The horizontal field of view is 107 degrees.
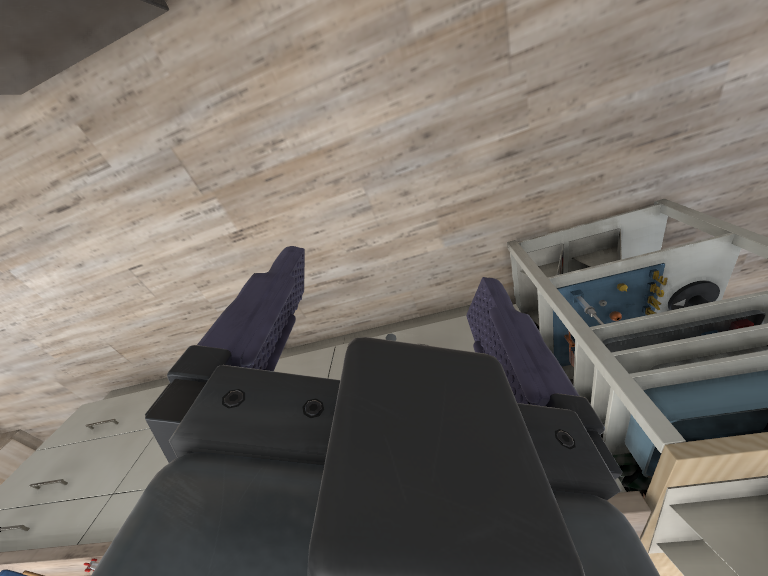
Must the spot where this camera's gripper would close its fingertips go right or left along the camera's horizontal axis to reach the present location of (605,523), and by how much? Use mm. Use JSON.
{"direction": "right", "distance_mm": 39}

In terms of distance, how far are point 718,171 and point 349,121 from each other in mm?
1381

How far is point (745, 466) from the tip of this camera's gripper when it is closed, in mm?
789

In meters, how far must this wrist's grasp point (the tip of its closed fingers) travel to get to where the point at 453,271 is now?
1.22

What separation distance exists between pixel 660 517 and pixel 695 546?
20.1cm

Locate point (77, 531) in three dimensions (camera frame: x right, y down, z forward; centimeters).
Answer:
(-112.6, 89.5, 104.5)

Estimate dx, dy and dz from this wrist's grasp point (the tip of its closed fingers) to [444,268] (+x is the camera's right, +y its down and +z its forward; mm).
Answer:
(278, -89, 1168)

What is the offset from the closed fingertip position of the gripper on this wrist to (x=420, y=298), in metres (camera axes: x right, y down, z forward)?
(0.179, 0.055, 1.268)

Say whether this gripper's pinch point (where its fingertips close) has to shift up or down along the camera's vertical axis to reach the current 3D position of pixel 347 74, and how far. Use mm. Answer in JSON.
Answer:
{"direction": "up", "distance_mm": 697}

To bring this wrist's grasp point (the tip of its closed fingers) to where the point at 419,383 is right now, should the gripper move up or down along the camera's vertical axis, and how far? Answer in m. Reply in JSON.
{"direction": "down", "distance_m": 0.019}

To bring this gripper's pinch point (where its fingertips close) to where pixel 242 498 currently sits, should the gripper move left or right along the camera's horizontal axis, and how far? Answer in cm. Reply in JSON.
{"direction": "left", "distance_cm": 2.8}

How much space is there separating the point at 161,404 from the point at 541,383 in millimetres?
112

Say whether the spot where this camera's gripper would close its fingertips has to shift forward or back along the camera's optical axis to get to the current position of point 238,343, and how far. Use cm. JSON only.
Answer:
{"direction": "back", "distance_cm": 6.9}

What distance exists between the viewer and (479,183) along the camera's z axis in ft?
3.64

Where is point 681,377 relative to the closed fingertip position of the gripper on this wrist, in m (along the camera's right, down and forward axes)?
(0.649, 0.199, 0.466)

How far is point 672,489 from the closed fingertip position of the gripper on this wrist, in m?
0.79

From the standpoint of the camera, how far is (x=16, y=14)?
0.58m

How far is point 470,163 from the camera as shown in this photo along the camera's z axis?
42.15 inches

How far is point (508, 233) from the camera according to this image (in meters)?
1.22

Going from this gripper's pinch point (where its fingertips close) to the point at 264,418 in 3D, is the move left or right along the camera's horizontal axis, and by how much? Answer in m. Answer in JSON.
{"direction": "left", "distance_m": 0.030}
